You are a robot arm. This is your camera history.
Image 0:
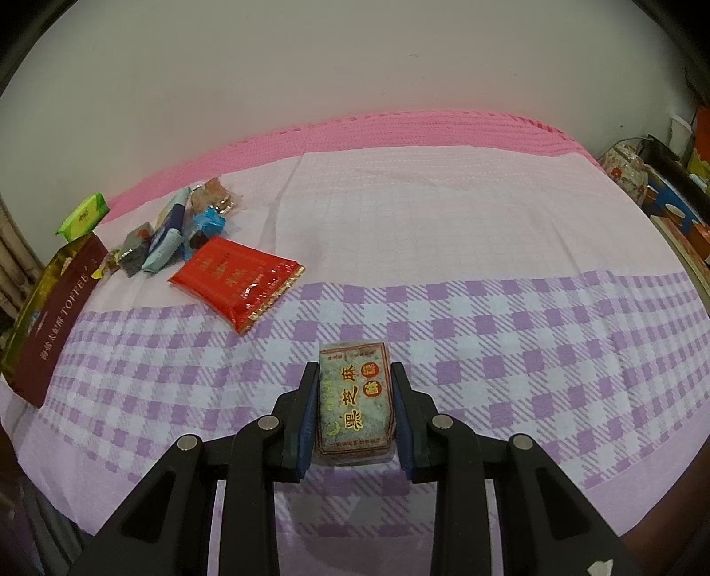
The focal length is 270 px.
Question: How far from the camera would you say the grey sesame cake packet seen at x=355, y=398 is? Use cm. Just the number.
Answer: 10.3

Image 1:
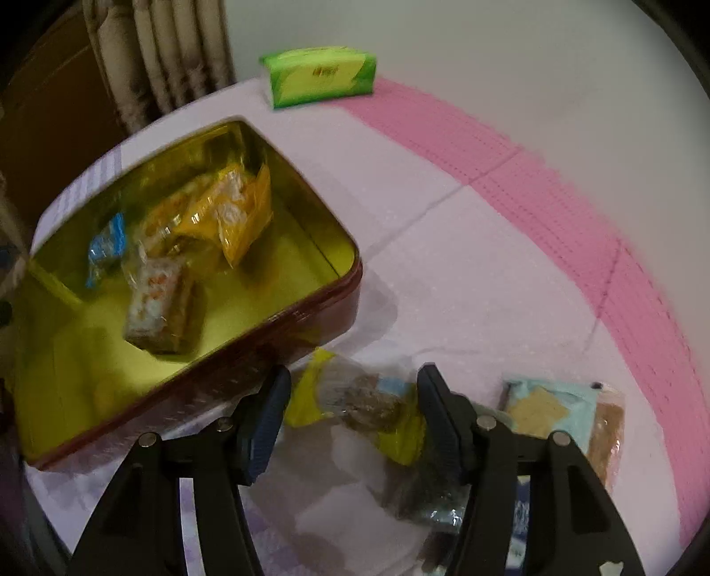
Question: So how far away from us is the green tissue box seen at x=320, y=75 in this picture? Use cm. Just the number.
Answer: 25.0

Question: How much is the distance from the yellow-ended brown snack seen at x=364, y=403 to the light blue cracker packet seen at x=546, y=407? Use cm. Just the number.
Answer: 10.3

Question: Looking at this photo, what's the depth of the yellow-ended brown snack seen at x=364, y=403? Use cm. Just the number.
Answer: 11.8

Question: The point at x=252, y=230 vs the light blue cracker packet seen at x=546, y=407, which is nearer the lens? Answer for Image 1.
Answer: light blue cracker packet seen at x=546, y=407

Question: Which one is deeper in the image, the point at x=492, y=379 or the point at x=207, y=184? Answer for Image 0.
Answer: point at x=207, y=184

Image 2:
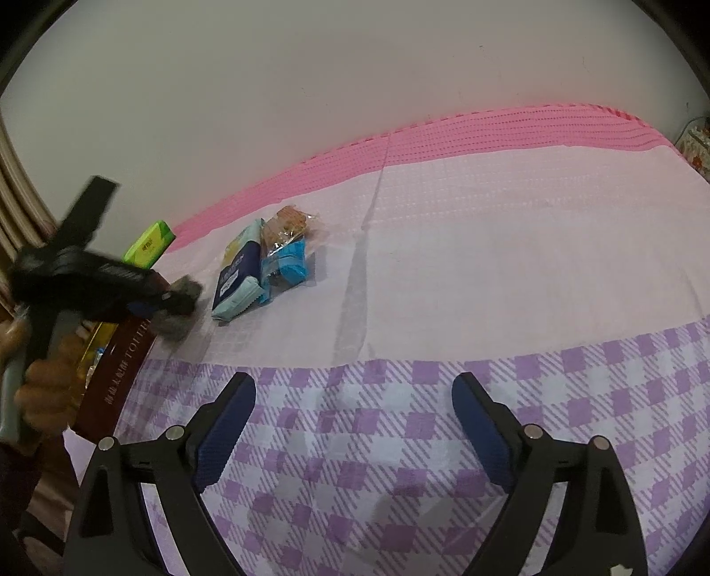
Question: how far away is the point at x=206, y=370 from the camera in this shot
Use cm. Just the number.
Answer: 18.8

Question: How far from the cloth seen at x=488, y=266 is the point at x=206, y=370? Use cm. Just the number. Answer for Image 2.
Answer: 21.6

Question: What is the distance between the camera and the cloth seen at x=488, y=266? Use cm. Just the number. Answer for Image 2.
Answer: 15.4

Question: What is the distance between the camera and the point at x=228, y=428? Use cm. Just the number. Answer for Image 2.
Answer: 8.0

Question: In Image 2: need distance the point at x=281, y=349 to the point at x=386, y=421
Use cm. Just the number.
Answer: 8.7

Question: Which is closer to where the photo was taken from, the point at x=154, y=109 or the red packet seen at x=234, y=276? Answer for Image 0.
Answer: red packet seen at x=234, y=276

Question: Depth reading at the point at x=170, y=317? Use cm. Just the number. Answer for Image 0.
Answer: 17.6

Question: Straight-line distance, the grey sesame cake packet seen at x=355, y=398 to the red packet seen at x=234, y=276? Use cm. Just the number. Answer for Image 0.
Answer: 12.0

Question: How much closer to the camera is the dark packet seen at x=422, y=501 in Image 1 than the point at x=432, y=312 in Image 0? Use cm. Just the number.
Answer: 5.7

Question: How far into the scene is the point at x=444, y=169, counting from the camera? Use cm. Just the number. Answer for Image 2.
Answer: 25.0

